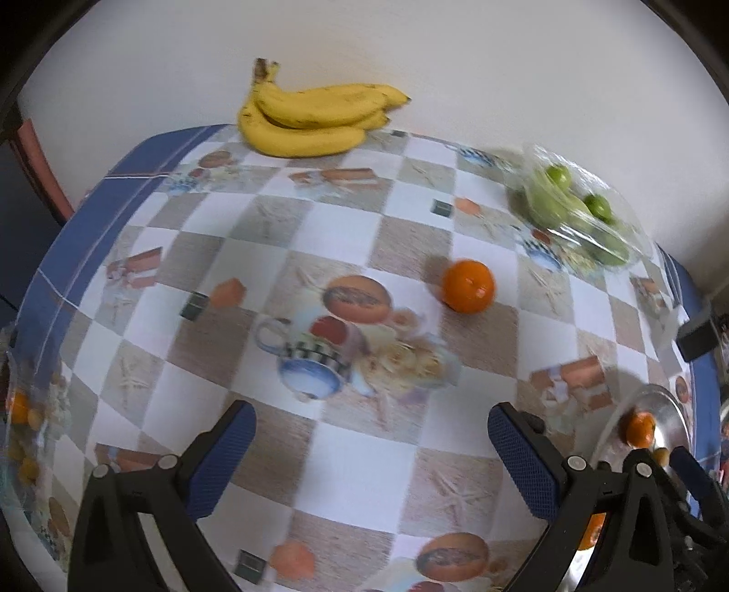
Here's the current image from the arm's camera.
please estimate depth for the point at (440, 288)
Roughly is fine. 22 cm.
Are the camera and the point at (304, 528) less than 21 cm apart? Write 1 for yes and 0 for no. 1
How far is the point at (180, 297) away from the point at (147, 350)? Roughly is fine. 6 cm.
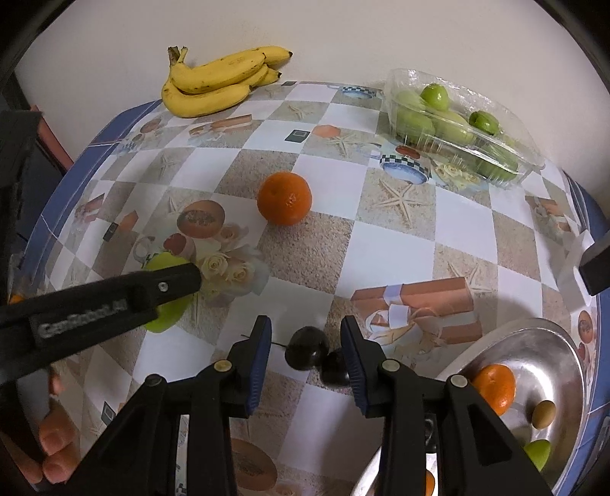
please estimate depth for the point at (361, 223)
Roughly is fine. 18 cm.
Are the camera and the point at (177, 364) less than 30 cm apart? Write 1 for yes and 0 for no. 1
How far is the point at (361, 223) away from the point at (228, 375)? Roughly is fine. 14 cm.
